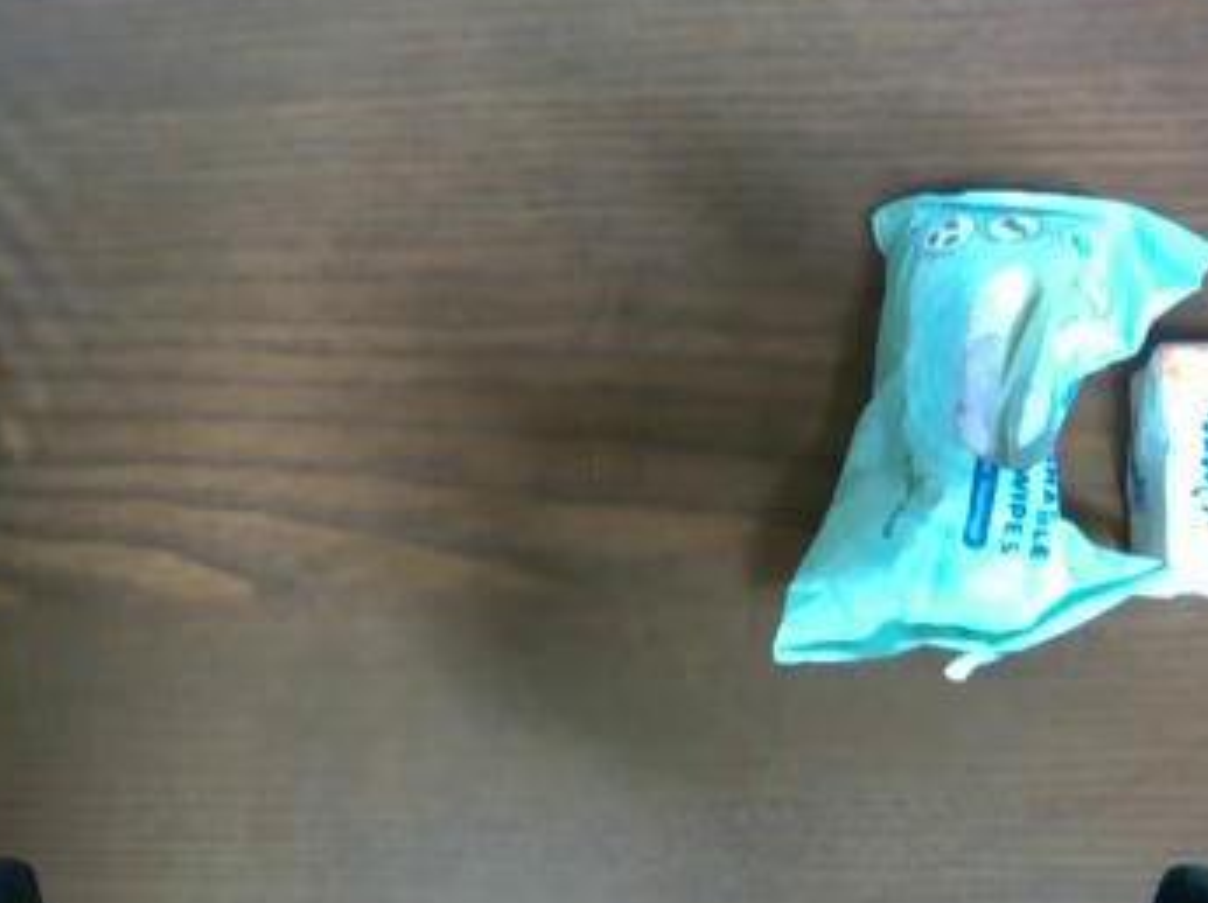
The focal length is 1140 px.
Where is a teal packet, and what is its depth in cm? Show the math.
Location: (1038, 278)
Opposite edges: (954, 678), (1044, 196)
Apparent size = √((1044 − 954)² + (678 − 196)²) = 490 px
Actual size ≈ 11.0 cm
Depth = focal length × actual size / apparent size = 1140 × 11.0 / 490 = 25.6 cm
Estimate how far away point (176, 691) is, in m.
0.277
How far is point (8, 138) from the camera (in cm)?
32.1
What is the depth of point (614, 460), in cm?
28.2
